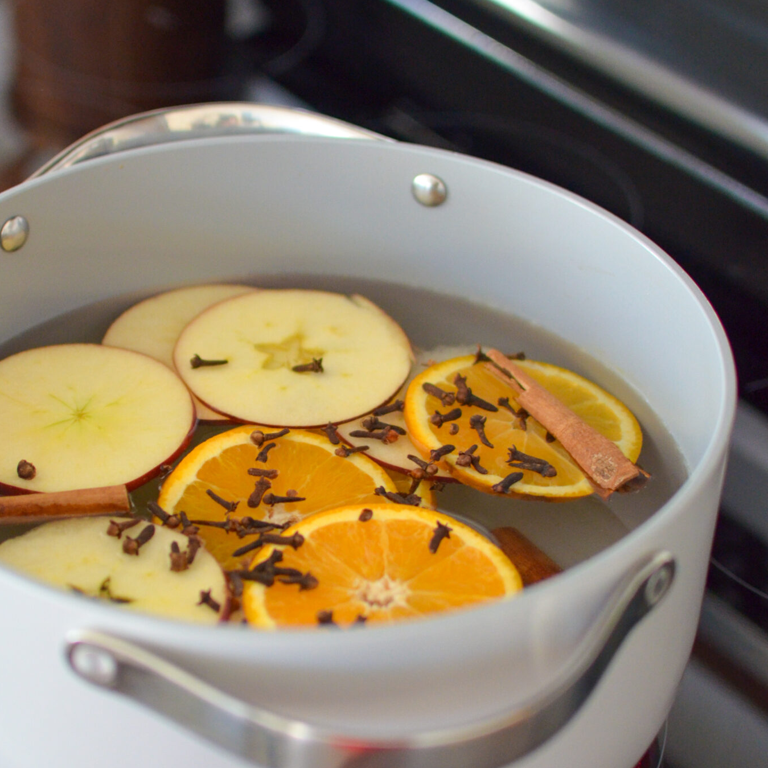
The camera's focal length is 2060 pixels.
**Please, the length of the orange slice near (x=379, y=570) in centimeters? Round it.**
8 cm

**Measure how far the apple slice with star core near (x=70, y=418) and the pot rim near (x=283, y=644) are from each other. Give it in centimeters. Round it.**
24 cm

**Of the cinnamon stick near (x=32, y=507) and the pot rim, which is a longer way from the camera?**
The cinnamon stick

